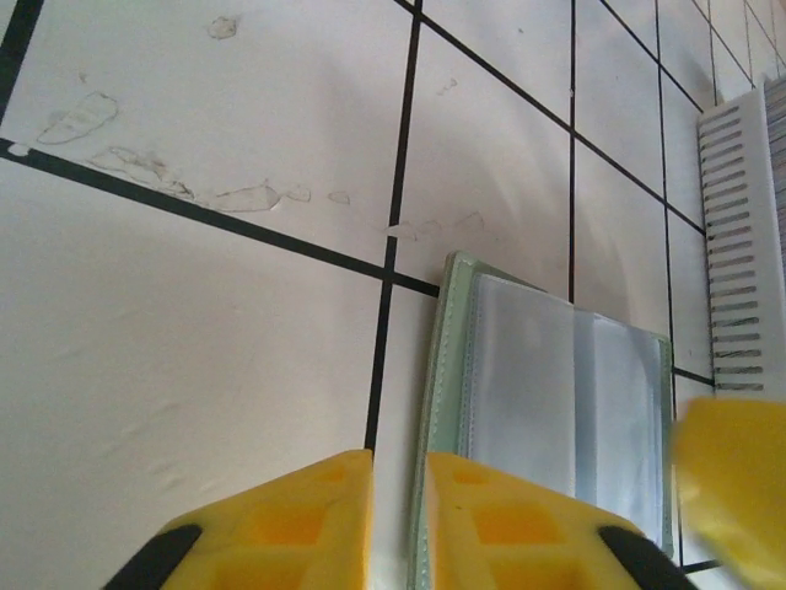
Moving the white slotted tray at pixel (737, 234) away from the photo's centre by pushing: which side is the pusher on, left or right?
left

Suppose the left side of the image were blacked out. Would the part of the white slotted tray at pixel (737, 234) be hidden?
no

